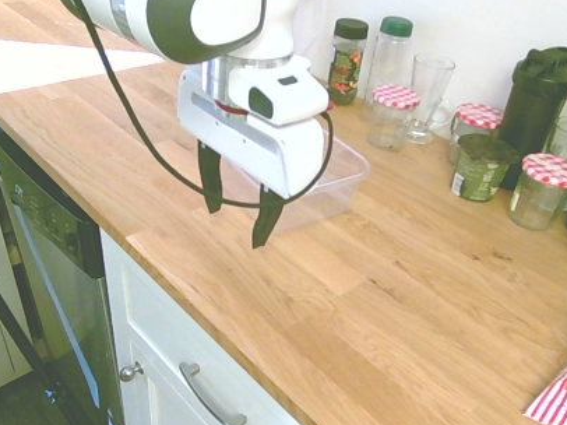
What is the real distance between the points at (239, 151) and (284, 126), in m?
0.084
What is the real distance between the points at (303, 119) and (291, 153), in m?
0.033
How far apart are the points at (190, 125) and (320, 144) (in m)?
0.173
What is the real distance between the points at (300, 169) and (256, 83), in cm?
8.9
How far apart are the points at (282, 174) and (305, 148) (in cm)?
3.5
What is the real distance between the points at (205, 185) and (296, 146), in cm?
18.4
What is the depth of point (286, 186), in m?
0.529
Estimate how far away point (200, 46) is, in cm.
41.4
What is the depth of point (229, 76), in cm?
50.0
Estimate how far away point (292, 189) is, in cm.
52.6
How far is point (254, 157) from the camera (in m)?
0.552
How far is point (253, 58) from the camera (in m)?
0.489
